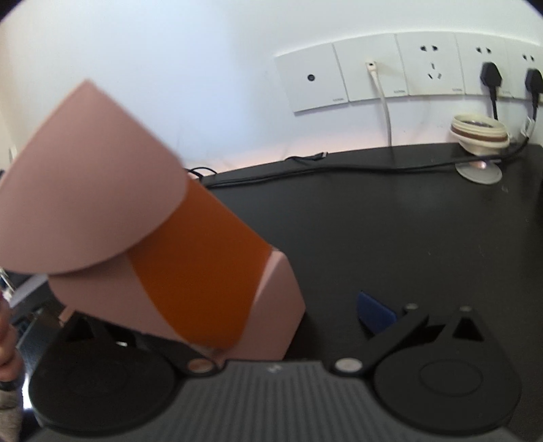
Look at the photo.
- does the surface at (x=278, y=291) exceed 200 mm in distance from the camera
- no
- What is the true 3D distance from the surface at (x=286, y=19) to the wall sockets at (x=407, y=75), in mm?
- approximately 176 mm
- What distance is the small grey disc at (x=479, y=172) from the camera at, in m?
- approximately 0.198 m
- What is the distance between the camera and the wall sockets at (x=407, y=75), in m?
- approximately 0.243 m
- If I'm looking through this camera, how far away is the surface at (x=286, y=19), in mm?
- approximately 249 mm
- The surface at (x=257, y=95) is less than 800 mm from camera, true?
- yes
